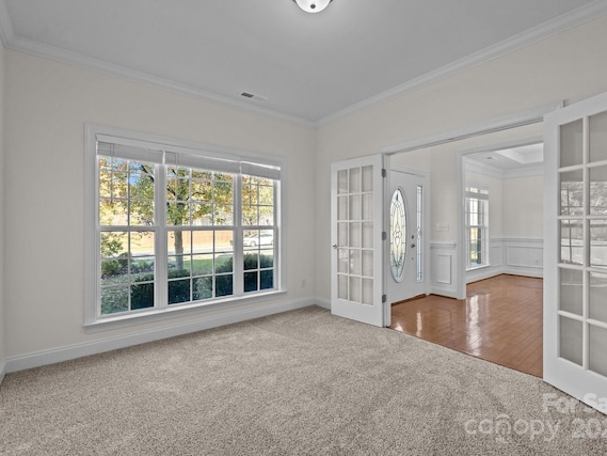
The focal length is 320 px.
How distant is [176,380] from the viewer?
2.62m

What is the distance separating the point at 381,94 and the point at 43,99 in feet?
11.5

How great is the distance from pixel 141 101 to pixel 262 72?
4.45ft

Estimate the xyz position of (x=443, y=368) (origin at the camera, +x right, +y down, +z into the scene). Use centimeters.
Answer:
(123, 123, 275)

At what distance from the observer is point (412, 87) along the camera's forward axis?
3.60 meters

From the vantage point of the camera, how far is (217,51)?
301 cm

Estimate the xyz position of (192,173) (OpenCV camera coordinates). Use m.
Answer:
(-1.35, -0.66, 3.91)

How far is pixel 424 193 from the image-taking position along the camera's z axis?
18.3ft

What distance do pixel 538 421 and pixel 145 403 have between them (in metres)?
2.65

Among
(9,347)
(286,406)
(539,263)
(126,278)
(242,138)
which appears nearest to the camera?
(286,406)

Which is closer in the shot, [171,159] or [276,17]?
[276,17]

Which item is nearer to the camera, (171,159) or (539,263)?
(171,159)

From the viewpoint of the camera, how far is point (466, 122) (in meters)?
3.15

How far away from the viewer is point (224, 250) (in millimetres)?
4185

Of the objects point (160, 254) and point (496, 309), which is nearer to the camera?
point (160, 254)

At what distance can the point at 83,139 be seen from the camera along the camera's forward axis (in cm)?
314

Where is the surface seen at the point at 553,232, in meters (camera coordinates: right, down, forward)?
(1.93, 0.03, 2.41)

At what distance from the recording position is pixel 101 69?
3.20 m

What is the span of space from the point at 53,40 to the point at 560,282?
15.2ft

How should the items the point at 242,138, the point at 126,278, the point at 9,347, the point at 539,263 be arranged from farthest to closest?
the point at 539,263
the point at 242,138
the point at 126,278
the point at 9,347

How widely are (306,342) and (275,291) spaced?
1.29 m

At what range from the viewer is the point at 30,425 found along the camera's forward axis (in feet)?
6.76

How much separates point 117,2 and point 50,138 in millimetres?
1411
